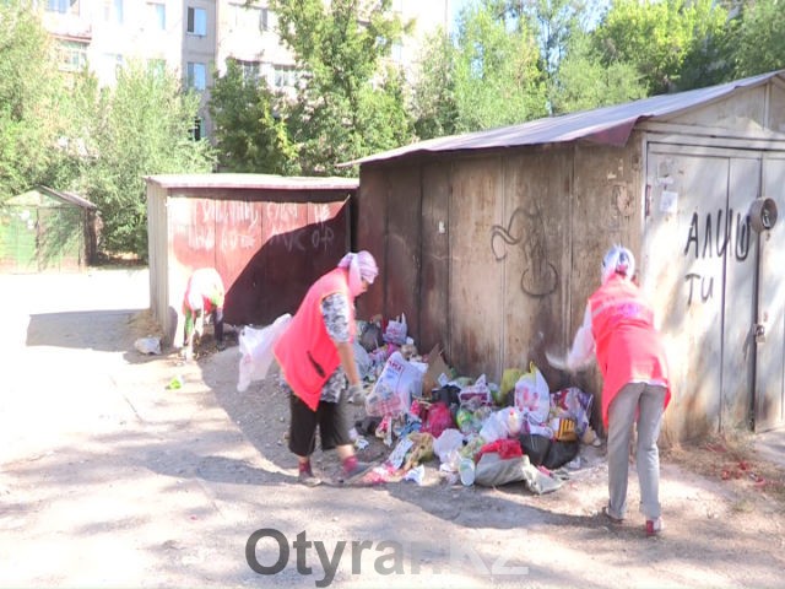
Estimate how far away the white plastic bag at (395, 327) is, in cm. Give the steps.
Endpoints: (400, 314), (400, 346)
True span ~ 36.7 cm
Span in pixels = 346 - 314 = 32 px
Focal length ~ 700 px
Depth = focal length * true span / span in pixels = 700 * 36.7 / 32 = 802.8 cm
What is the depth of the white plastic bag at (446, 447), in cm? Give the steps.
Endpoints: (436, 455), (460, 431)
True span ~ 26.9 cm
Span in pixels = sqrt((460 - 436)**2 + (455 - 431)**2) = 34 px
Depth = focal length * true span / span in pixels = 700 * 26.9 / 34 = 553.8 cm
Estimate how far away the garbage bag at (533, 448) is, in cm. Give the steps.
Endpoints: (519, 444), (552, 444)
True span ~ 23.5 cm
Span in pixels = 552 - 519 = 33 px
Depth = focal length * true span / span in pixels = 700 * 23.5 / 33 = 498.5 cm
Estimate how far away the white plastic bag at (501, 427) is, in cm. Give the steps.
Endpoints: (479, 431), (523, 420)
True span ~ 34.4 cm
Span in pixels = sqrt((523 - 479)**2 + (431 - 420)**2) = 45 px
Depth = focal length * true span / span in pixels = 700 * 34.4 / 45 = 535.1 cm
